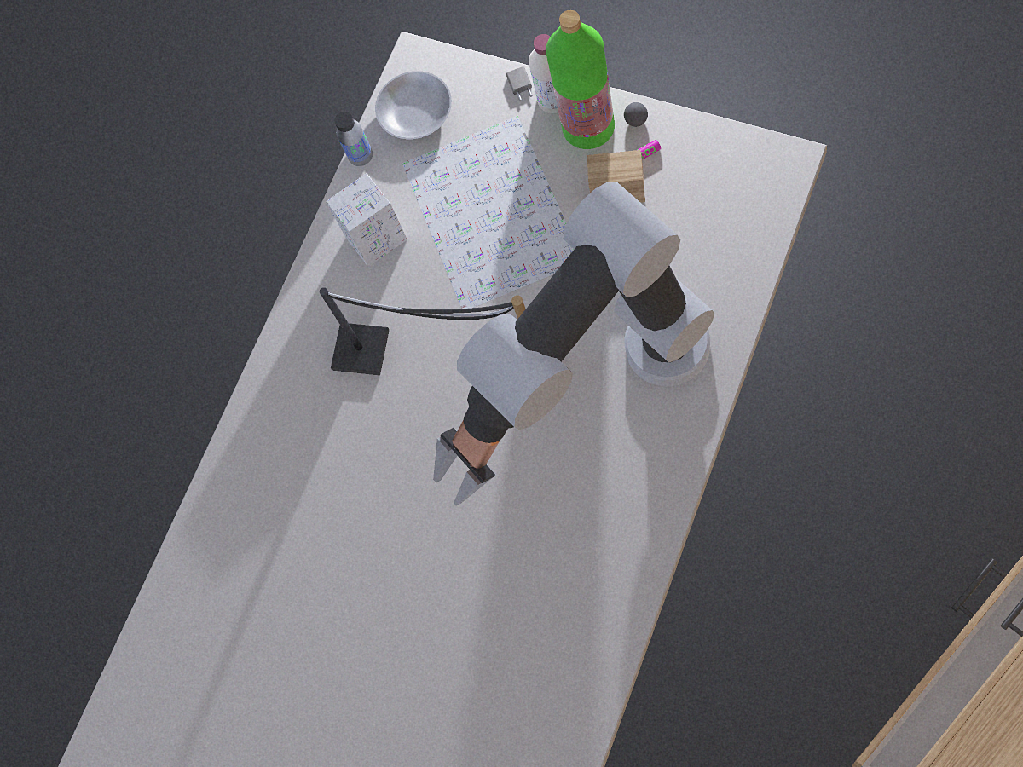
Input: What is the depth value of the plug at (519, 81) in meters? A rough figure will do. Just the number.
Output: 2.5
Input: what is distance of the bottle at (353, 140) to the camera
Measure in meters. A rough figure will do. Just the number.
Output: 2.4
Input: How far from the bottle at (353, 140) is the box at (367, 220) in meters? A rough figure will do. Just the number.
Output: 0.2
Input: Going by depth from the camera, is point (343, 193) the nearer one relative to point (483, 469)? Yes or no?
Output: No.
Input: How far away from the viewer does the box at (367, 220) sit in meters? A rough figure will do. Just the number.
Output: 2.3
